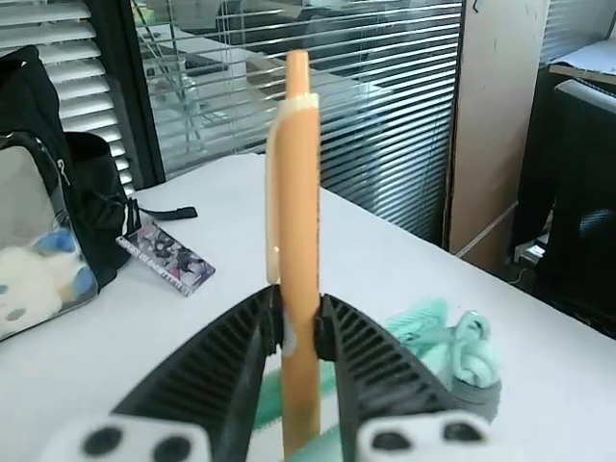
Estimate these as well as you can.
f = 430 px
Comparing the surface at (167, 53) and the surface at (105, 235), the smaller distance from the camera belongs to the surface at (105, 235).
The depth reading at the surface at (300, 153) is 126 mm.
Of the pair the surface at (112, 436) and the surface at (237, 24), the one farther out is the surface at (237, 24).
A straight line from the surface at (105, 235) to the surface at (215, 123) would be 318 mm long.
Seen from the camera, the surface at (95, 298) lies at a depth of 453 mm.
